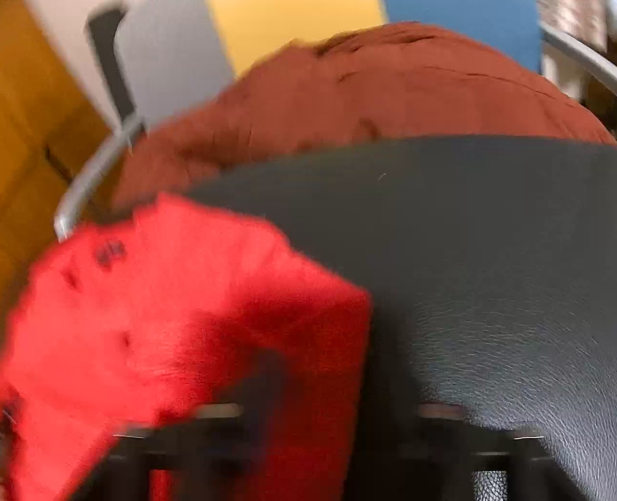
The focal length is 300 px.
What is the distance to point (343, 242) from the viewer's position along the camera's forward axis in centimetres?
17.6

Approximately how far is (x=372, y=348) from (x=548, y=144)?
216 mm

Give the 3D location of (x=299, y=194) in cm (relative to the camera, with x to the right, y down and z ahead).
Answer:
(-0.7, -4.2, 21.8)

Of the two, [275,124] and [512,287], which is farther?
[275,124]

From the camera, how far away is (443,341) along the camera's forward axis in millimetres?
121

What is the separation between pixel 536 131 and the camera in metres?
0.215

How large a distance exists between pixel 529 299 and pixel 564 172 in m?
0.119

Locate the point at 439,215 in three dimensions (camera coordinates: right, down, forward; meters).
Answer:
(0.078, -0.022, 0.165)

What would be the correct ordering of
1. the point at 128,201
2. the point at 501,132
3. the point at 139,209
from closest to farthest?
the point at 501,132 < the point at 139,209 < the point at 128,201

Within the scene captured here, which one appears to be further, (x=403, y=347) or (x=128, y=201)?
(x=128, y=201)

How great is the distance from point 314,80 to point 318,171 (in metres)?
0.232

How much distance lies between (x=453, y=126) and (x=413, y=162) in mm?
102

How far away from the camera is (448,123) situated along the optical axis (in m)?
0.253

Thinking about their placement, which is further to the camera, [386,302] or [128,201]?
[128,201]

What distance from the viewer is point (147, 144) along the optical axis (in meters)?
0.570

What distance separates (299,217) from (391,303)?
3.54 inches

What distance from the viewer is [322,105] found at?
1.112ft

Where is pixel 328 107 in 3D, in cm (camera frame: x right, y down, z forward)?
(2.1, -17.5, 33.4)

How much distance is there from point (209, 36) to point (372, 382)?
82.5cm

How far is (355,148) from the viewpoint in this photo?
233 mm

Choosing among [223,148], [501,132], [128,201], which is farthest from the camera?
[128,201]

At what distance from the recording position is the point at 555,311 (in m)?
0.106

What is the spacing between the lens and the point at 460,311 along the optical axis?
4.97 inches
